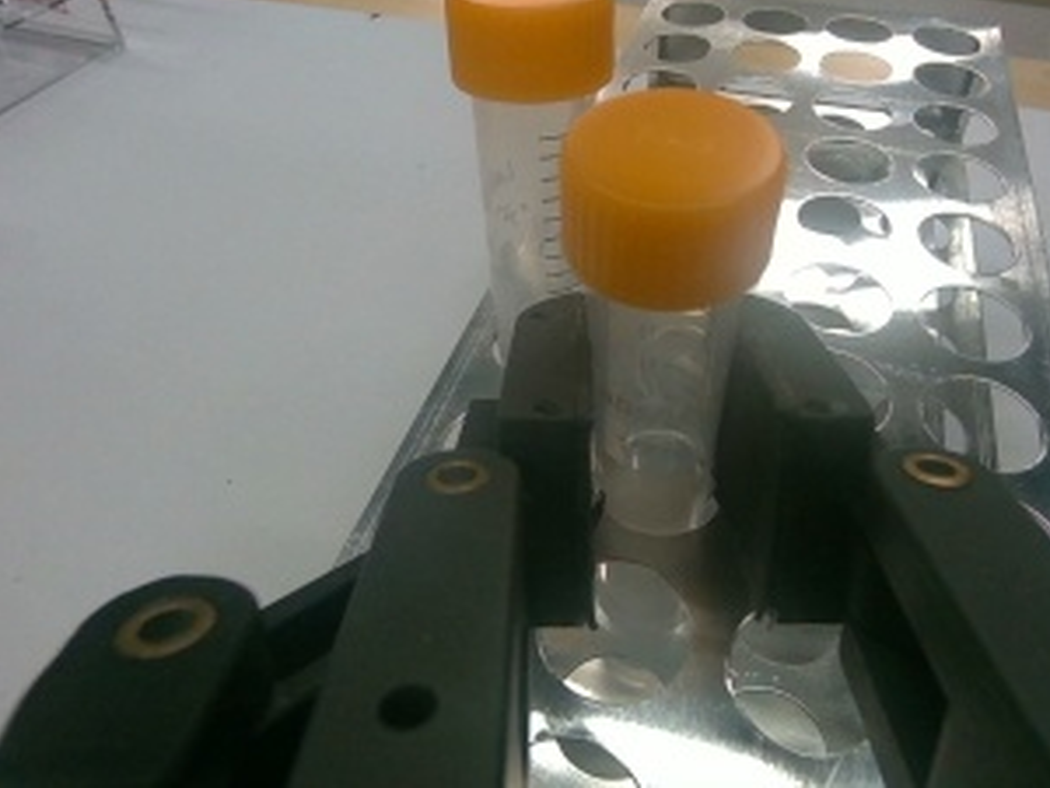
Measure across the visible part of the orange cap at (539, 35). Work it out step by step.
Actual size ≈ 2.0 cm
Endpoints: (449, 35), (610, 35)
Apparent size = 610 - 449 = 161 px
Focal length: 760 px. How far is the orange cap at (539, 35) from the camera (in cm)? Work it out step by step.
Distance = focal length · actual size / apparent size = 760 · 2.0 / 161 = 9.4 cm
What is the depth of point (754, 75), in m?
0.196
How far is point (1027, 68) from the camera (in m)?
0.405
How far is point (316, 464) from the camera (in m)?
0.200
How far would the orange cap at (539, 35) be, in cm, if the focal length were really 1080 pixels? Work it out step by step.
Distance = focal length · actual size / apparent size = 1080 · 2.0 / 161 = 13.4 cm
